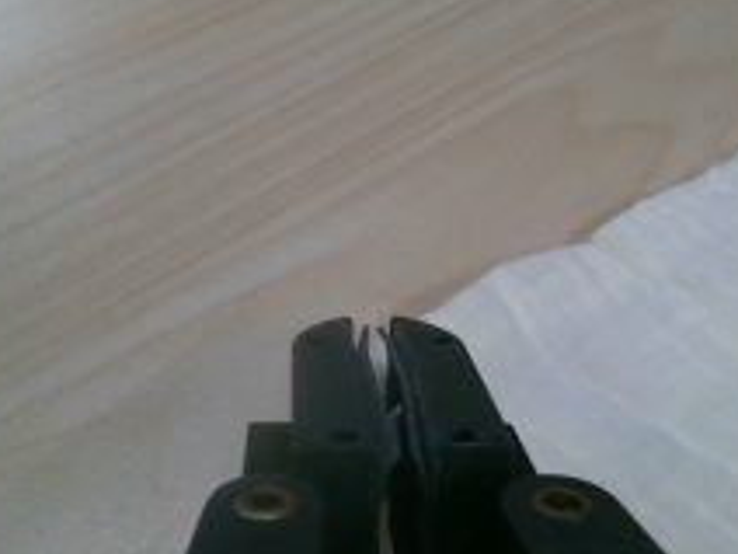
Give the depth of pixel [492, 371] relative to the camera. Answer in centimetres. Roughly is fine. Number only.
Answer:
12
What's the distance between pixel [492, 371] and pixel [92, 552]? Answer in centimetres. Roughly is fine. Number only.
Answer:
6
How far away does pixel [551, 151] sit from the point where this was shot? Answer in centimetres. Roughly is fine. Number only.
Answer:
17
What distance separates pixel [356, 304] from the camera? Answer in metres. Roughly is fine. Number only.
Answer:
0.13
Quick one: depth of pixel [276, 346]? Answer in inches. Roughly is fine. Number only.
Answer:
5
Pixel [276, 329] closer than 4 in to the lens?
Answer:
No
